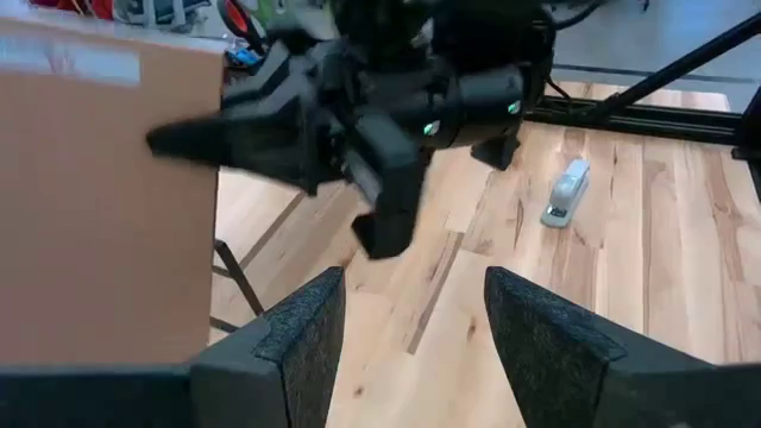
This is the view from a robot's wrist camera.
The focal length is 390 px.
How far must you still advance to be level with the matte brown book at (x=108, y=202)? 3.0 in
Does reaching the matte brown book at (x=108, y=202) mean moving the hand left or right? Left
